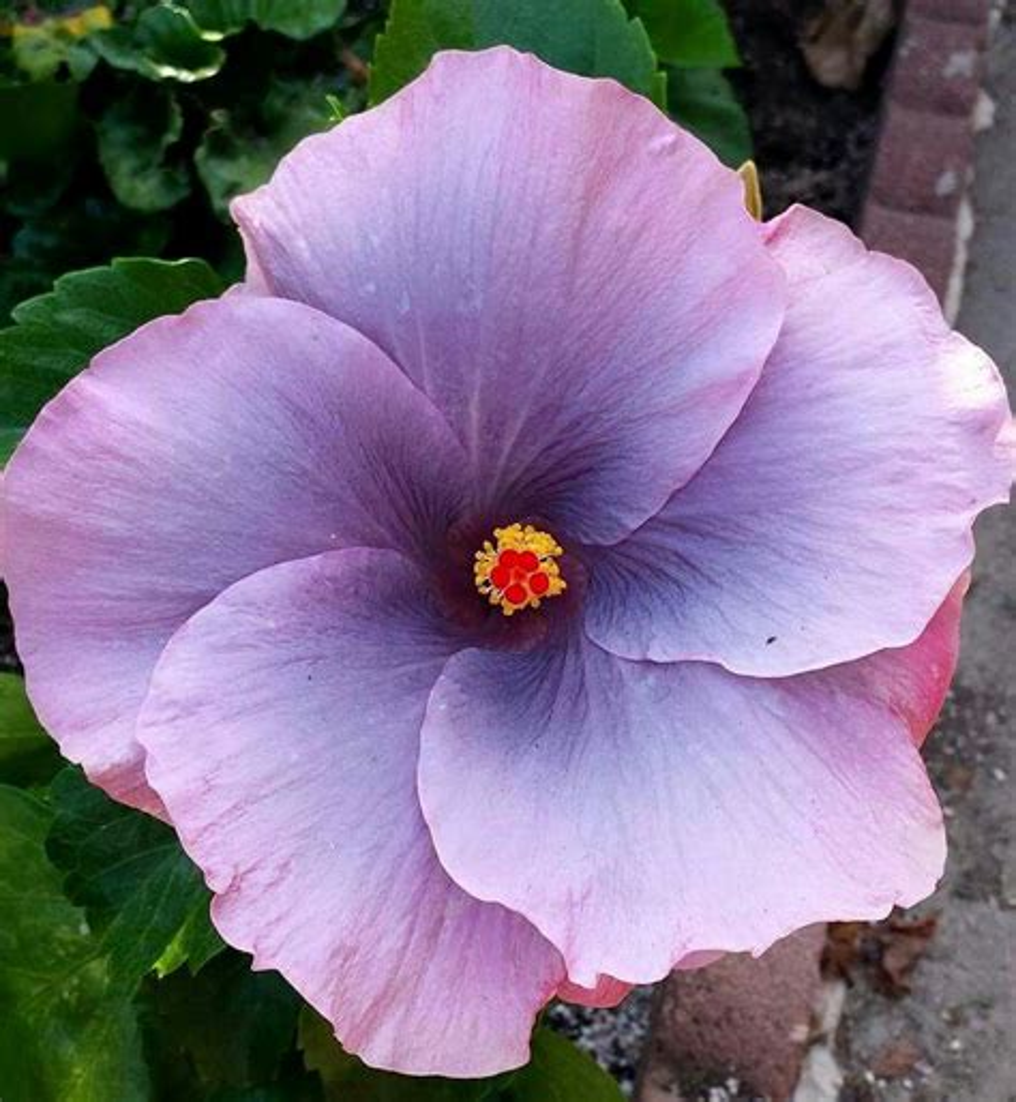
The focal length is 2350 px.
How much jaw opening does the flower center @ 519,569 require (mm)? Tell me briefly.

The flower center @ 519,569 has a width of 15 millimeters.

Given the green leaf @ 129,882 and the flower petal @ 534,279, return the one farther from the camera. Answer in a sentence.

Given the green leaf @ 129,882 and the flower petal @ 534,279, the farther one from the lens is the green leaf.

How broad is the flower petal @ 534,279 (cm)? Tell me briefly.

The flower petal @ 534,279 measures 7 centimeters across.

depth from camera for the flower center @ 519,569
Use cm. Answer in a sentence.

In camera coordinates, the flower center @ 519,569 has a depth of 38 centimeters.

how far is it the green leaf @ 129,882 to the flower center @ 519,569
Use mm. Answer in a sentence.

The 3D distance between the green leaf @ 129,882 and the flower center @ 519,569 comes to 104 millimeters.

